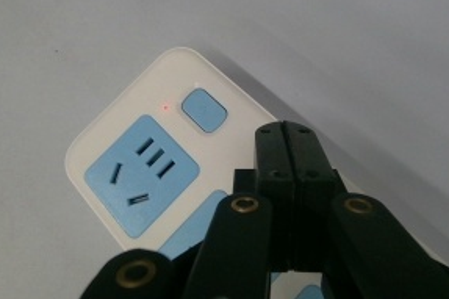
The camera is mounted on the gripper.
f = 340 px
Q1. Is the blue socket small enough across to fit a 0.07 metres opening?
A1. yes

Q2. Where along the depth axis is the small red indicator light, counting from the camera?
A2. approximately 0.130 metres

Q3. What's the z-distance of the blue socket from the camera?
A3. approximately 0.123 metres

Q4. I'm about to grab the blue switch button. How wide is it?
A4. approximately 0.012 metres

Q5. Along the viewing direction, how far away is the blue switch button?
A5. approximately 0.127 metres

